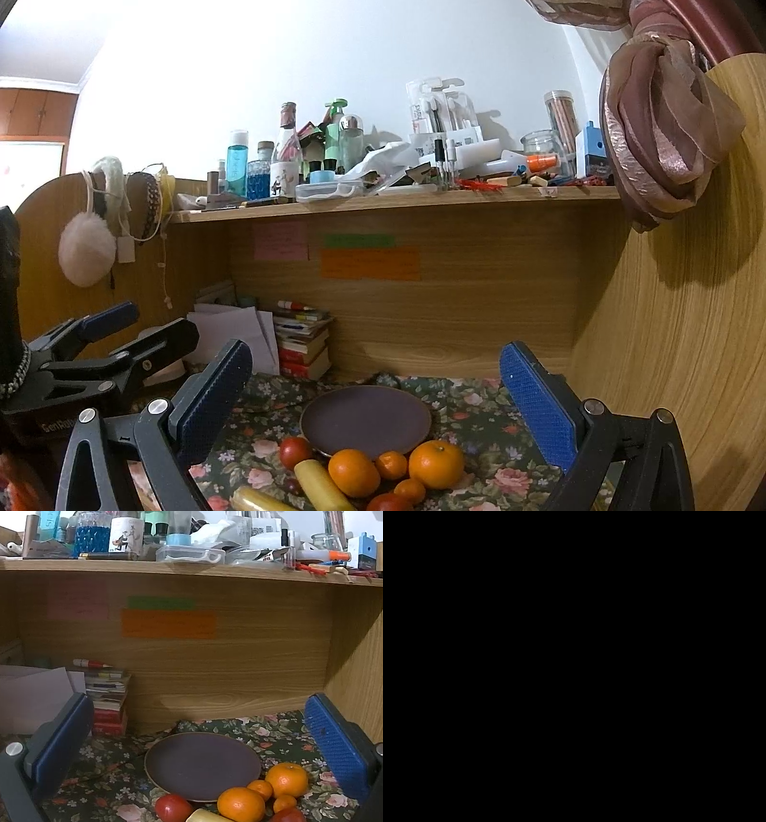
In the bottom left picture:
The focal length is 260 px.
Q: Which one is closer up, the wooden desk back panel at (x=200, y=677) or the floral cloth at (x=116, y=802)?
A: The floral cloth is closest.
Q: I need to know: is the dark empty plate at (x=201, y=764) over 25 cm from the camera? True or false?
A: True.
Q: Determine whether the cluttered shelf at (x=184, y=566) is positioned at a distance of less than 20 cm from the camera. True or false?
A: False.
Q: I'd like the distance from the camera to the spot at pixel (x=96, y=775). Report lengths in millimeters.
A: Depth: 380 mm.
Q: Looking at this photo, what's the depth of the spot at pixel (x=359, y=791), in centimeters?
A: Roughly 6.2 cm.
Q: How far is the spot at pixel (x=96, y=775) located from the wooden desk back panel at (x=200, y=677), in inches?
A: About 12.5 in apart.
